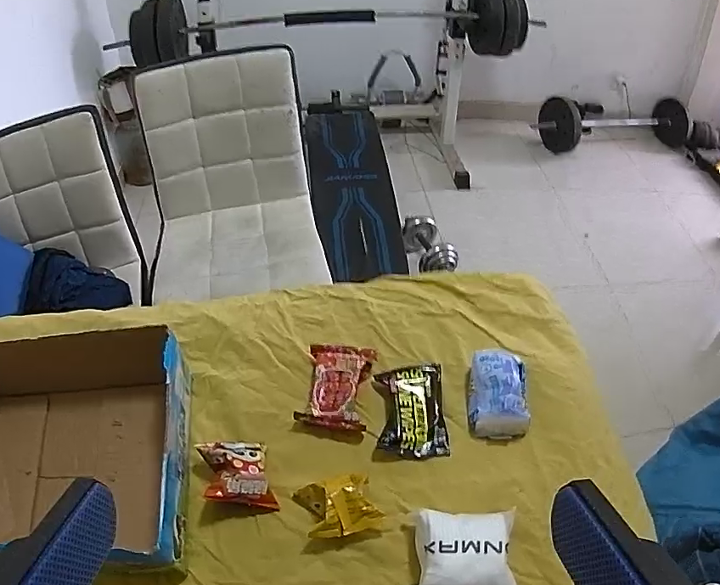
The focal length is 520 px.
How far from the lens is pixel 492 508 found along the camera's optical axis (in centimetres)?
51.1

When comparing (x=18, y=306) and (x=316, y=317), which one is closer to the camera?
(x=316, y=317)

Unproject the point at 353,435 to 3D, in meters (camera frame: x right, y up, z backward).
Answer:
(-0.007, -0.161, -0.578)

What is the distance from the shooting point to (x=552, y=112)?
2.233 m

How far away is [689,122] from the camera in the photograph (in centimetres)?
233.5

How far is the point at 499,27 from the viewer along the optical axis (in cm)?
171.0

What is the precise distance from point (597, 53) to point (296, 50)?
146.9 centimetres

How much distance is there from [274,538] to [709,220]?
242.8 centimetres

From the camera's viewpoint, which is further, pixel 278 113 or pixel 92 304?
pixel 278 113

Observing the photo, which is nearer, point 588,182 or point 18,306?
point 18,306

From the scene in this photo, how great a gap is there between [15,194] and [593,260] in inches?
73.46

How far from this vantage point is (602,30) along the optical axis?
213.3 cm

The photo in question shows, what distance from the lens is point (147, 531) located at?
0.480 m

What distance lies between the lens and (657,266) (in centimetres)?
183.1

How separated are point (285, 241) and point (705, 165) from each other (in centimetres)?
239.2

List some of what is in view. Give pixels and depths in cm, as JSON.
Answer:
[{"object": "orange snack bag", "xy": [240, 475], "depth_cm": 49.7}, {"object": "yellow packet", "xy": [342, 504], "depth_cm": 48.3}, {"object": "red packet", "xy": [335, 385], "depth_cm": 59.7}, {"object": "pale blue pack", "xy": [499, 394], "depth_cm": 57.3}, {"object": "black packet", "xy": [412, 411], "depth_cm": 58.7}, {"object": "white pouch", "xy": [465, 564], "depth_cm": 43.1}]

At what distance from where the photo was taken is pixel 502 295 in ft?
2.356

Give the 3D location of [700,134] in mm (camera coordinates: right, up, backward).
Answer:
(1898, 911, -2375)
